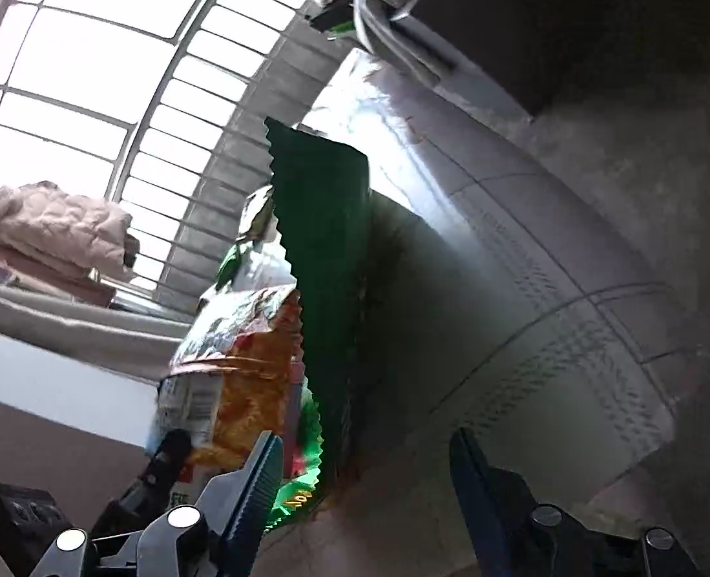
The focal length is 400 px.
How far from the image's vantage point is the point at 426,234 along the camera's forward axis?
190 mm

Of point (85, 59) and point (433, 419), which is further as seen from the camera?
point (85, 59)

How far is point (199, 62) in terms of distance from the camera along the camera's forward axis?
1705 mm

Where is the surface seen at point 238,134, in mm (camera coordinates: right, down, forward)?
(-626, -845, 1978)

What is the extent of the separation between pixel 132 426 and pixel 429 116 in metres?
1.295

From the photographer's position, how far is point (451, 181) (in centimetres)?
18.9

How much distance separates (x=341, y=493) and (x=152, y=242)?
7.719 ft

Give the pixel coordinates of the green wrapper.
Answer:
[324,281]

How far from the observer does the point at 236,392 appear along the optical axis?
20.3cm

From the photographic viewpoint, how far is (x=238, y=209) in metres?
2.210

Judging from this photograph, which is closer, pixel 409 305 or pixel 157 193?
pixel 409 305

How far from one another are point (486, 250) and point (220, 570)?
0.455 feet

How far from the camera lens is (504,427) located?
0.114m

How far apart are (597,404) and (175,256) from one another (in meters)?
2.458

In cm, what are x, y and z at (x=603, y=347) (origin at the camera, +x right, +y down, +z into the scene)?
(7.0, 1.5, 9.6)

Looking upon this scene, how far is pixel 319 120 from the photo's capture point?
49.2 cm

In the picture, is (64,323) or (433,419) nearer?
(433,419)

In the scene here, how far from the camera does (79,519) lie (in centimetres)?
105.8
